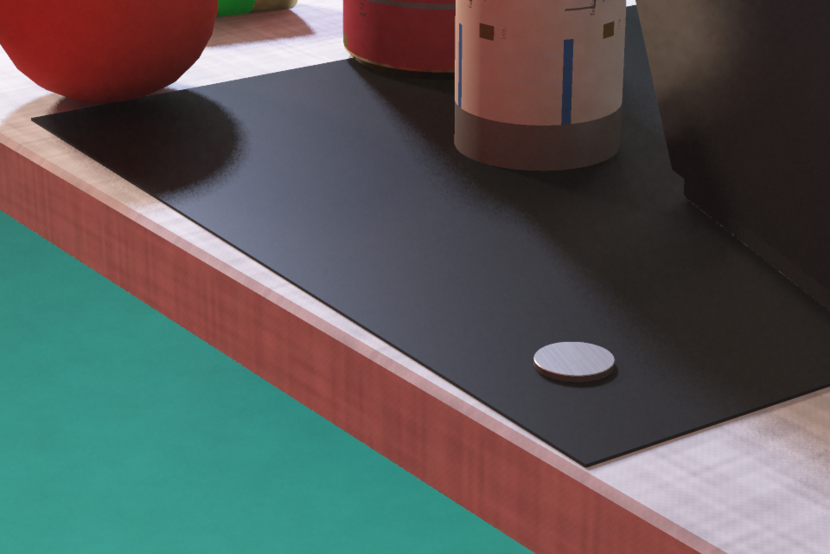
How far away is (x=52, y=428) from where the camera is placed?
216.9 centimetres

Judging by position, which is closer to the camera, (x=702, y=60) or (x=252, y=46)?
(x=702, y=60)

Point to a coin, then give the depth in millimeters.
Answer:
[574,362], 507 millimeters

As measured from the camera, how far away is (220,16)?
2.654 ft

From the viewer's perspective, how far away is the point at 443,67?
0.73 meters

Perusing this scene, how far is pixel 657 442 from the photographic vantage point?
473 millimetres

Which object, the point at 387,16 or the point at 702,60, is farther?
the point at 387,16

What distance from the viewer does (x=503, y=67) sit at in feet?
2.08

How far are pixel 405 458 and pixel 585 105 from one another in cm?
16.7

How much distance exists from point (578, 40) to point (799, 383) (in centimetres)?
16.8

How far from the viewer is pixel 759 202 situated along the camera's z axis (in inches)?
22.05

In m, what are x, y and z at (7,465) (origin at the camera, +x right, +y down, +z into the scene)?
(-0.417, 0.192, 2.093)

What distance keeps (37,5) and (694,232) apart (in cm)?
23.0

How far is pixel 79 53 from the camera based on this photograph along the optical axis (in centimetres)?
67.1

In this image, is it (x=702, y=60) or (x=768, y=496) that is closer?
(x=768, y=496)

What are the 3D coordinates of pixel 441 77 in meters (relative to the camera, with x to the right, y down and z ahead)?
(0.009, -0.071, 0.731)

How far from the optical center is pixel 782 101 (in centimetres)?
51.8

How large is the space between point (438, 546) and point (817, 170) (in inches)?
57.48
